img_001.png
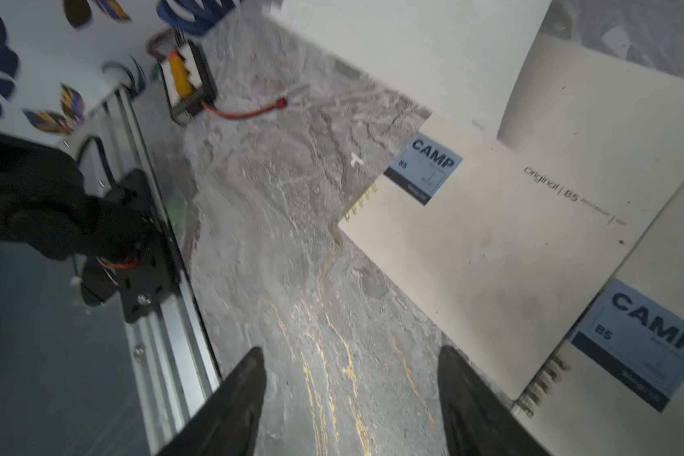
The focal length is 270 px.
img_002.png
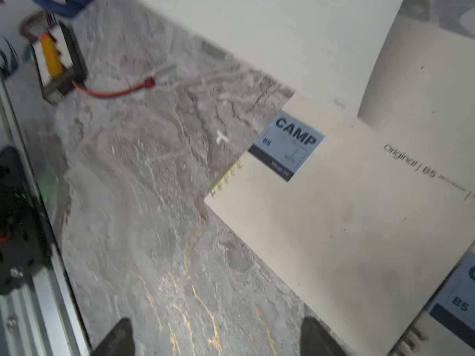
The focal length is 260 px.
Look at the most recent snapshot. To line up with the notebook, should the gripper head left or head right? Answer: right
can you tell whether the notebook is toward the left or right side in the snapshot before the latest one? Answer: right
